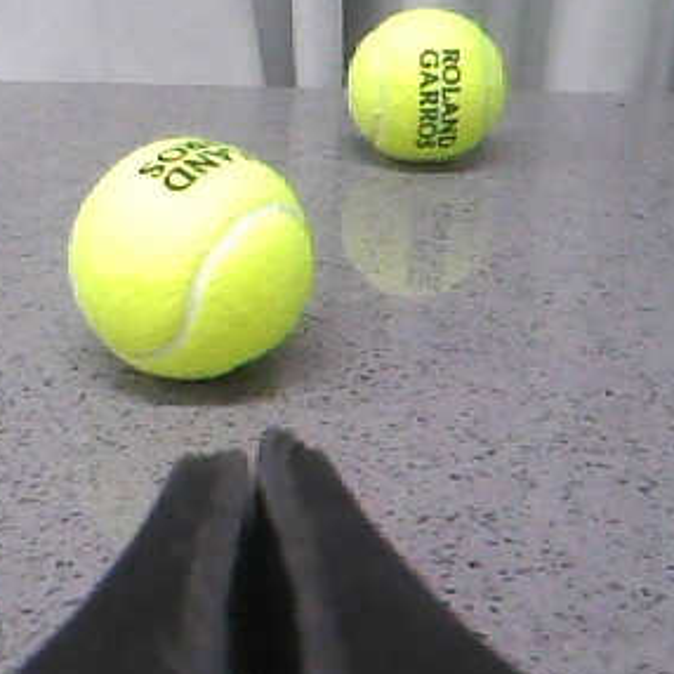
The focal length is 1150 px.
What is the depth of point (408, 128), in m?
0.498
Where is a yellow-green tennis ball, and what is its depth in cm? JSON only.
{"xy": [192, 262], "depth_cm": 29.9}
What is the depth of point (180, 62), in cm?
65.9
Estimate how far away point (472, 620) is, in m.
0.240
